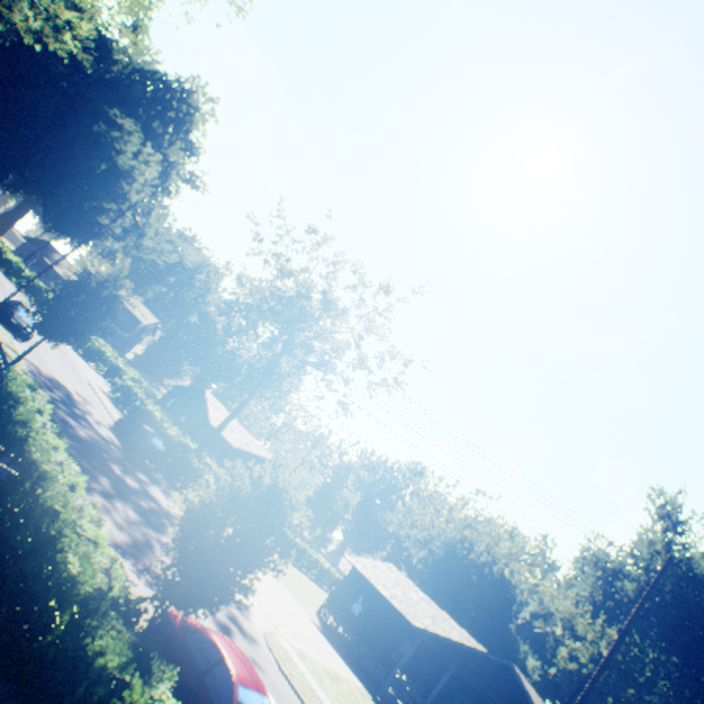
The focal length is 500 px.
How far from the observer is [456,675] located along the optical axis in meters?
31.7

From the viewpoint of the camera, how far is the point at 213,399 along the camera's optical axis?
2222 inches

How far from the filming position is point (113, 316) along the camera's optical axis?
25.6 m

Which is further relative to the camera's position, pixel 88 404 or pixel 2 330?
pixel 88 404

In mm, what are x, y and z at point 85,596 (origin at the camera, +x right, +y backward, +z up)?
(-4291, -8172, -3960)

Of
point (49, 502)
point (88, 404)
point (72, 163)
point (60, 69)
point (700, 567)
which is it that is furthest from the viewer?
point (700, 567)

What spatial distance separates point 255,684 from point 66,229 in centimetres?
5159

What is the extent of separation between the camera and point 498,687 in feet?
85.4

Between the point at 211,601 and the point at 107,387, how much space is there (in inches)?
1780

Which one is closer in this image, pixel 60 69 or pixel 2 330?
pixel 2 330

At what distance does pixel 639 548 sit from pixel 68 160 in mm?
64258

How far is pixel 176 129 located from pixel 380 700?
2087 inches

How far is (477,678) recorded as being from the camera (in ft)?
87.7

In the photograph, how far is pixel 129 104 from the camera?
49.4 meters

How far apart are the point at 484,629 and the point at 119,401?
4750cm

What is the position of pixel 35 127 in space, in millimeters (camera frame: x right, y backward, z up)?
(-25768, -42101, 18264)

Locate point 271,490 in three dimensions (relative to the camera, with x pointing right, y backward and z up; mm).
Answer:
(-1879, -11803, -3270)

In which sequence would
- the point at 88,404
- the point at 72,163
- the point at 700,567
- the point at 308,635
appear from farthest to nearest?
1. the point at 700,567
2. the point at 72,163
3. the point at 88,404
4. the point at 308,635

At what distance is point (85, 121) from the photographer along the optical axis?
144ft

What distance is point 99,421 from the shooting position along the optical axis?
31827 mm

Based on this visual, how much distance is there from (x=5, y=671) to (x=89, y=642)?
4.86 feet

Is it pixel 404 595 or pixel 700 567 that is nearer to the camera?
pixel 404 595

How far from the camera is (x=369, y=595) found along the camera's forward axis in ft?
124
